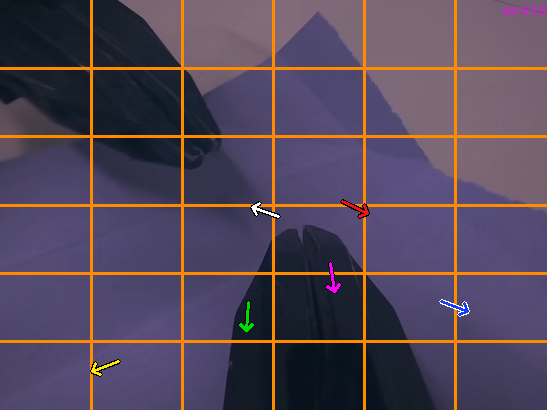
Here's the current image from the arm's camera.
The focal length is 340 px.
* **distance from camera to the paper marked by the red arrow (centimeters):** 11.4
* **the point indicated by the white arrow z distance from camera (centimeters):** 11.1
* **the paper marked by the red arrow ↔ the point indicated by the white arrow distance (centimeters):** 3.9
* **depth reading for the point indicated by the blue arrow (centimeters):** 9.1
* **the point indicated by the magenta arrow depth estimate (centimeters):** 6.5
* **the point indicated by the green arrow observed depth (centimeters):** 6.0
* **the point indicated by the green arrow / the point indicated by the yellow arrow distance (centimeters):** 4.6
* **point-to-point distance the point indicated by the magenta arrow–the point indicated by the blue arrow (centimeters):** 5.1
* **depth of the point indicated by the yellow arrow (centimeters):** 7.9
